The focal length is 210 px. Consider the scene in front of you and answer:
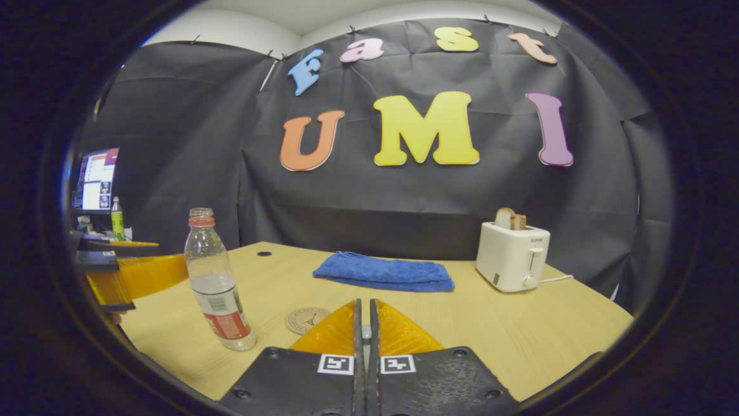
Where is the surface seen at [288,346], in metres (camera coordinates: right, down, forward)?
(-0.116, 0.225, 0.215)

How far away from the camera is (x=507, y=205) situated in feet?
1.722

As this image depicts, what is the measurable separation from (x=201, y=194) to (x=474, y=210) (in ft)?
3.566

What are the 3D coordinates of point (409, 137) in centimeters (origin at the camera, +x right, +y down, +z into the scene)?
(13.6, -27.0, 65.1)

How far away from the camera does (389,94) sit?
68.6 cm

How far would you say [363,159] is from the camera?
2.317 ft

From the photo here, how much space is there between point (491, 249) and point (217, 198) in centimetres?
107.9

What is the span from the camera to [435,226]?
0.614 metres

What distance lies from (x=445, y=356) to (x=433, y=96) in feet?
2.589

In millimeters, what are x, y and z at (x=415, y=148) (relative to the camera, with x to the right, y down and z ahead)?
(151, -220, 642)

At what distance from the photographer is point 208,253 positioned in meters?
0.168

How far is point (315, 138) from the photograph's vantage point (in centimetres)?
79.0

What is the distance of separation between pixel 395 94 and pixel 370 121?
166mm

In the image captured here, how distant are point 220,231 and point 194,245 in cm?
79.6

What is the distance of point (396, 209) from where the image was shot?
654 mm

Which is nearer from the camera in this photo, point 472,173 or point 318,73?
point 472,173

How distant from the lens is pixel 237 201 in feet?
2.799

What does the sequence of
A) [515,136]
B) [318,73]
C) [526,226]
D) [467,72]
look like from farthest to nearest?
[318,73] > [467,72] > [515,136] > [526,226]

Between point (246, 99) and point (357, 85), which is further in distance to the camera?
point (246, 99)

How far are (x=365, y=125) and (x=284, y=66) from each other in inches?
36.90

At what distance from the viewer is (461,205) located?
0.580 m

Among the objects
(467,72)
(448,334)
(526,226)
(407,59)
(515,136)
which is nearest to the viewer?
(448,334)

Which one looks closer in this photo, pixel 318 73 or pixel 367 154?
pixel 367 154
